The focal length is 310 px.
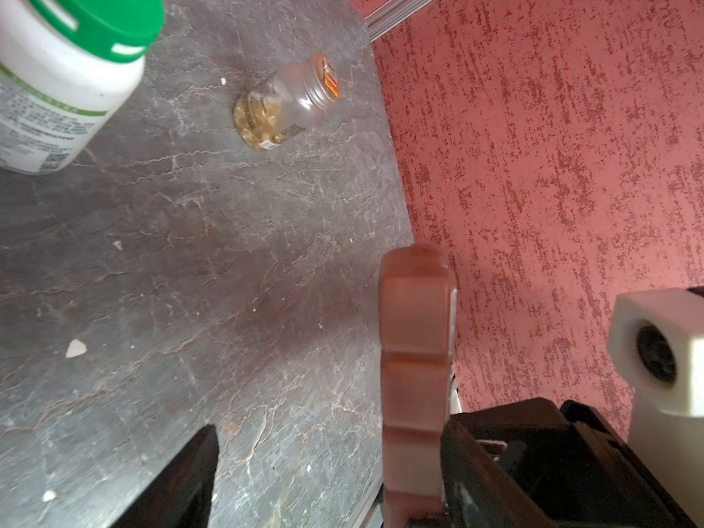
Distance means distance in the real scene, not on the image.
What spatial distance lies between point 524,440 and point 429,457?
0.239 feet

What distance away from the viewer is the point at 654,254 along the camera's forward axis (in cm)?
55.8

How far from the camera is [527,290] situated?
65.0 centimetres

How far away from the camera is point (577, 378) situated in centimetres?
62.8

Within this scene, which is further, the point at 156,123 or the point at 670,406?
the point at 156,123

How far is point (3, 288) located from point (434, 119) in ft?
2.373

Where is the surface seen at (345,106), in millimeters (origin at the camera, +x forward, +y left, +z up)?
(507, 13, 240)

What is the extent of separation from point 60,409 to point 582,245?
73.3cm

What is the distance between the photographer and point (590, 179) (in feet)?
1.919

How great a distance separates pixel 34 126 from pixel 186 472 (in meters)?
0.147

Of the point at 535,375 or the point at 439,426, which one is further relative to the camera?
the point at 535,375

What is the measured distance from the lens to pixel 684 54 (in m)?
0.515

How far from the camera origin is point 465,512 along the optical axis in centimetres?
8.3

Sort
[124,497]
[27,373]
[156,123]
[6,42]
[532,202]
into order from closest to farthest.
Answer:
[6,42] < [27,373] < [124,497] < [156,123] < [532,202]

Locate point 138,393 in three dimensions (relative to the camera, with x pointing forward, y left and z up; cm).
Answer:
(17.7, 12.9, -7.2)

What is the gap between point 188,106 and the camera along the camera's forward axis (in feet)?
0.801

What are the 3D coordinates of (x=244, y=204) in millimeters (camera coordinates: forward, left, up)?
(279, 100, 51)

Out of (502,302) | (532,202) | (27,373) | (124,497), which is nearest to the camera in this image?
(27,373)

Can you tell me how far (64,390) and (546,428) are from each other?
239 millimetres

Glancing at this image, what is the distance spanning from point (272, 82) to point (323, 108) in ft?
0.158

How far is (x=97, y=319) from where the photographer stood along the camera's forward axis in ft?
0.542

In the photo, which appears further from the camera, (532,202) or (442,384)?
(532,202)

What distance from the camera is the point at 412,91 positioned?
70.9 cm
